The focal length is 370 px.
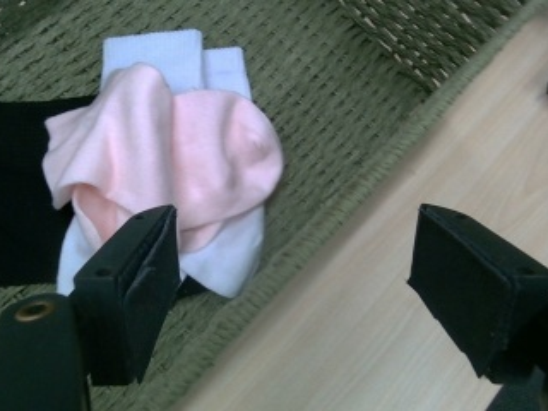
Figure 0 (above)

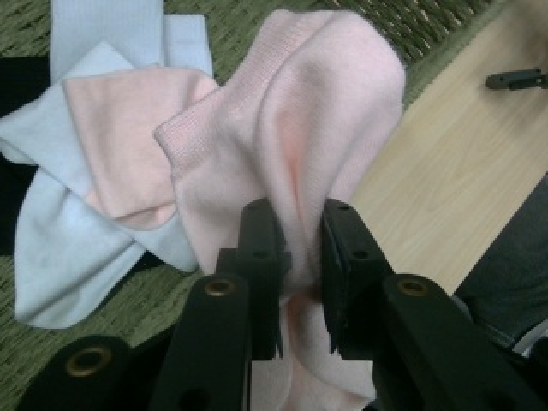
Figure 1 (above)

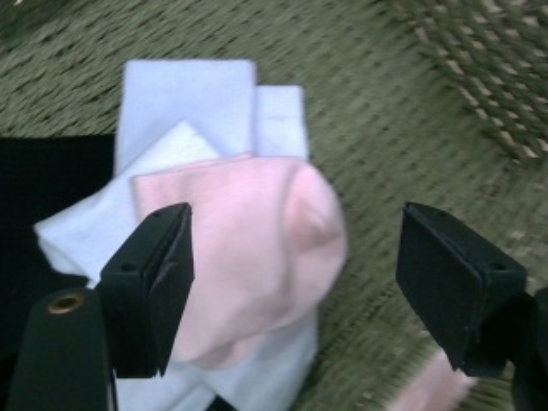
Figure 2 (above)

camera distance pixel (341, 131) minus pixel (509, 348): 15.6 cm
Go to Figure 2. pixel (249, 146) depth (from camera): 19.4 cm
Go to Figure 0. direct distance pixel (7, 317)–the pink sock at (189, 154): 16.4 cm
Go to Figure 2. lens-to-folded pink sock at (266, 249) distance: 16.6 cm
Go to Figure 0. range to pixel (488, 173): 30.6 cm
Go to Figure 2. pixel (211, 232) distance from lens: 16.0 cm
